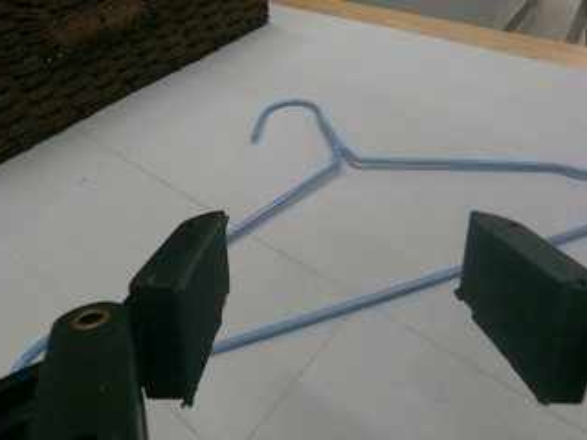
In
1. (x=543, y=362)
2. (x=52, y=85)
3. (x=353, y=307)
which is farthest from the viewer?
(x=52, y=85)

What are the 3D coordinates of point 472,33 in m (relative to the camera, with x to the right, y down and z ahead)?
(0.201, -0.209, 0.436)

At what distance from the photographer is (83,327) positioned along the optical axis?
6.7 cm

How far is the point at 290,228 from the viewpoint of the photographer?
9.32 inches

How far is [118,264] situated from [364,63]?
0.910ft

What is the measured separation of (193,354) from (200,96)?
12.37 inches

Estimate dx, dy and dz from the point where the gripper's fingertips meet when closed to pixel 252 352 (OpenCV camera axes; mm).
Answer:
(-32, 55, 74)

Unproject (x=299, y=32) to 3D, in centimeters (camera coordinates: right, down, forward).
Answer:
(0.7, -20.3, 42.9)

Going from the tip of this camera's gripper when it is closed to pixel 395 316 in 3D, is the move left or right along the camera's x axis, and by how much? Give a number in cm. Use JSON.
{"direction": "right", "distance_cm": 3.6}

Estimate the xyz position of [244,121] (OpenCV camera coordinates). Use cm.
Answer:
(-3.8, -7.8, 31.9)

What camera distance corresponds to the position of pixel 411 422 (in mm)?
158

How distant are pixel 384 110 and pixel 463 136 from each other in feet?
0.21

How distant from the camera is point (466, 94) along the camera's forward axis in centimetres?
31.8

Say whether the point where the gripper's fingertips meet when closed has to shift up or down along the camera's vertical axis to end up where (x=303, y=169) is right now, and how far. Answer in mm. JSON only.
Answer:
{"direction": "up", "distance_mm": 41}

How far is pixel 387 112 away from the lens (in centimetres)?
31.1

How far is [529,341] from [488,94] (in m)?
0.29

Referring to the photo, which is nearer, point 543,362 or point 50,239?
point 543,362

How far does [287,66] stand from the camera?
1.238 feet

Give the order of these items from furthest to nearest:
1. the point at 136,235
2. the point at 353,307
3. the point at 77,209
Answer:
the point at 77,209
the point at 136,235
the point at 353,307

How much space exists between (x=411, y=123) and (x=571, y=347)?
25.1 centimetres

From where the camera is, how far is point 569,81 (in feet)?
1.04

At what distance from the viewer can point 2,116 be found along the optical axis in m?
0.30

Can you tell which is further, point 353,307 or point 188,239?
point 353,307

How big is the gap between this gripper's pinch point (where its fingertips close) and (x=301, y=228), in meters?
0.12

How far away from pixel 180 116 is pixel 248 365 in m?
0.23

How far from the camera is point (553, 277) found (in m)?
0.07

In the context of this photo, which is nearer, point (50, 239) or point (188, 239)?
point (188, 239)
